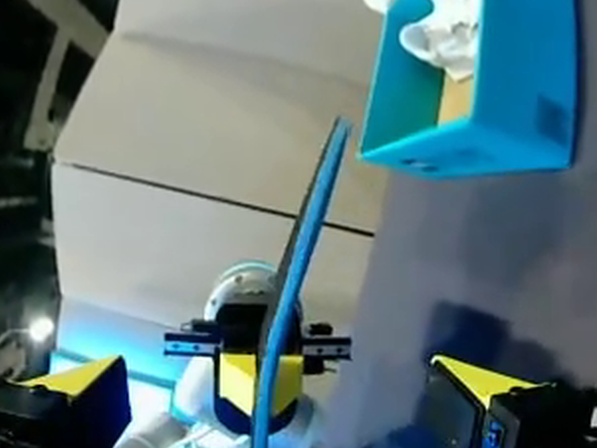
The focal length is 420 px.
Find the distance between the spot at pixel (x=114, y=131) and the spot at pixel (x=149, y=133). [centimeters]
15.7
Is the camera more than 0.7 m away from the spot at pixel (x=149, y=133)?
yes
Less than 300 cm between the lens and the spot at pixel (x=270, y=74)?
yes
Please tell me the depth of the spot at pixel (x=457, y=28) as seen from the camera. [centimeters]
50.0
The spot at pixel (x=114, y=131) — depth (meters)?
1.603
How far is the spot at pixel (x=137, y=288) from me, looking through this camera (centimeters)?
187.2
